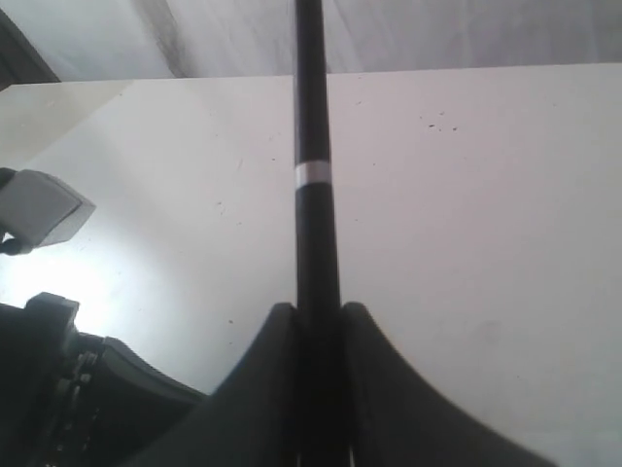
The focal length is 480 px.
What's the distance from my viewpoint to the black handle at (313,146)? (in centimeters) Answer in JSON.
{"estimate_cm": 13.6}
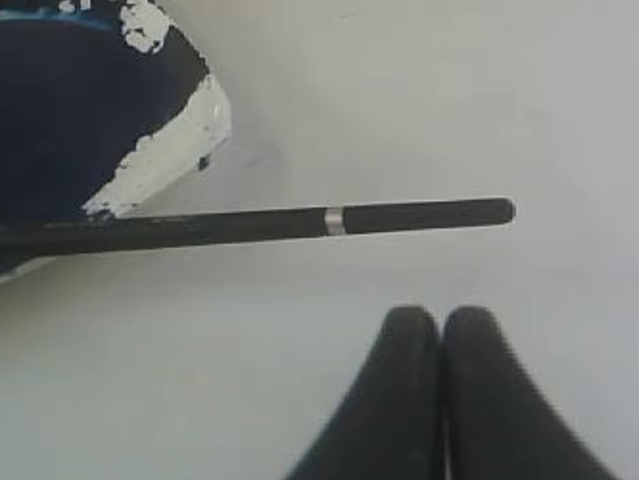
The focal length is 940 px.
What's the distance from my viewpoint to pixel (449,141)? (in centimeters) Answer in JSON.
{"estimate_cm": 40.6}
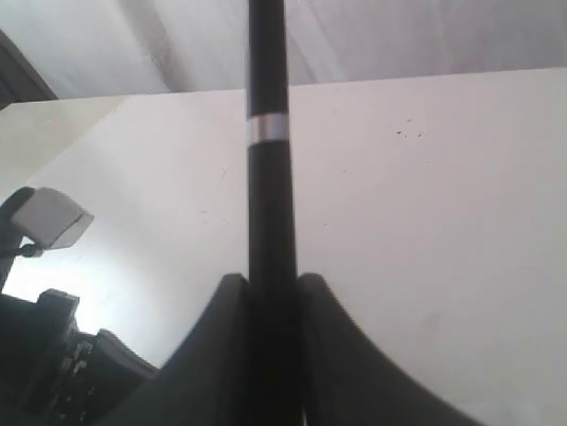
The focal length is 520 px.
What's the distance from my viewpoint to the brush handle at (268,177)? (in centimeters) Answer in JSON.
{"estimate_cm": 10.3}
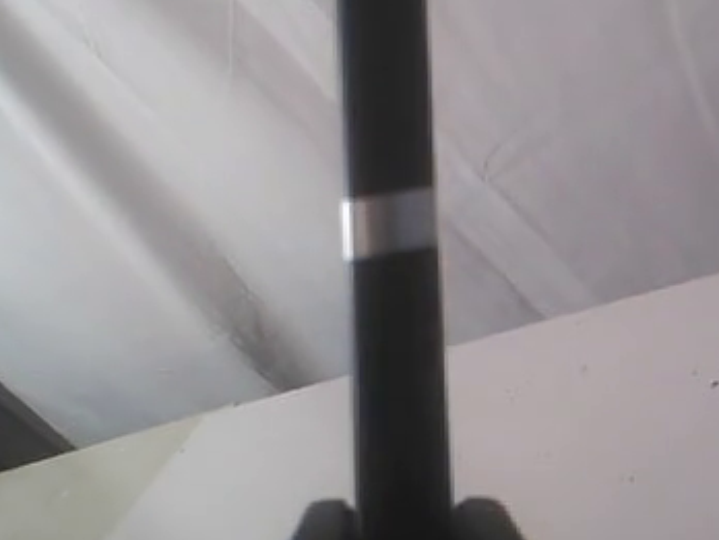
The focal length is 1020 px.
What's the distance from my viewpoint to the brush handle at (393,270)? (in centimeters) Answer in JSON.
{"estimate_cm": 10.2}
